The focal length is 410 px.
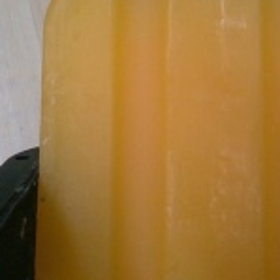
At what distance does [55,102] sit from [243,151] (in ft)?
0.12

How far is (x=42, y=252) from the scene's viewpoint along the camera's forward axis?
0.253ft

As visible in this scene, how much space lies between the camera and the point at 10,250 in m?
0.07

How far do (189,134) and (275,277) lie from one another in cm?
3.1

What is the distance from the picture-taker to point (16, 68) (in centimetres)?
21.0

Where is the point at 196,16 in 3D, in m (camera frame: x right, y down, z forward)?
(0.011, -0.023, 0.075)

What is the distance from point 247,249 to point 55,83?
0.05 m

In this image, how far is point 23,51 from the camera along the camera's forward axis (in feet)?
0.69

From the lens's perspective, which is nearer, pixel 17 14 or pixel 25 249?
pixel 25 249

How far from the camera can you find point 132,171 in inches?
2.97

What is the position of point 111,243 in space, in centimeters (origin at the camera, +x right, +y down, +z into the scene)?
(-0.5, 1.9, 7.5)

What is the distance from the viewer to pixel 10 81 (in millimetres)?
208

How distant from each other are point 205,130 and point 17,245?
0.04 metres

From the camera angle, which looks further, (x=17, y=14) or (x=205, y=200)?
(x=17, y=14)

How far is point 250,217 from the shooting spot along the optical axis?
7.3 centimetres

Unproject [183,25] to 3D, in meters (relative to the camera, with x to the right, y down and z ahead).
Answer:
(0.008, -0.021, 0.075)

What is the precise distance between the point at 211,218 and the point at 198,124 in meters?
0.02

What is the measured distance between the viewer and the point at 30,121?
20.5 cm

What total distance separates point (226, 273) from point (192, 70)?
3.7 centimetres

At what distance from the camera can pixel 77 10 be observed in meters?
0.08
